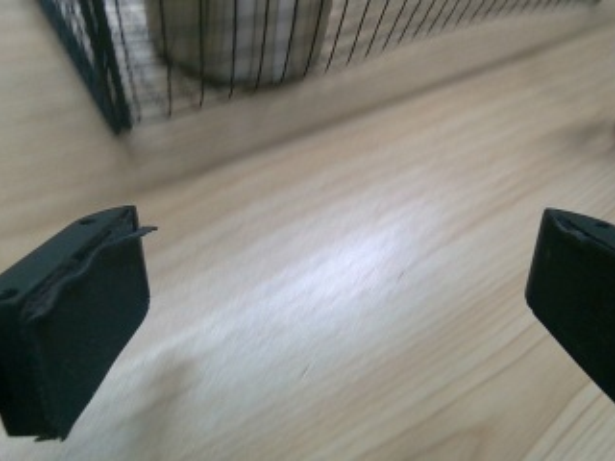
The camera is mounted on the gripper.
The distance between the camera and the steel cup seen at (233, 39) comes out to 17.2 cm.
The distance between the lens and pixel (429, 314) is 15.0 cm.
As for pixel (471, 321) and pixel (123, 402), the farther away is pixel (471, 321).
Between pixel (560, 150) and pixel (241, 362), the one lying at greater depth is pixel (560, 150).
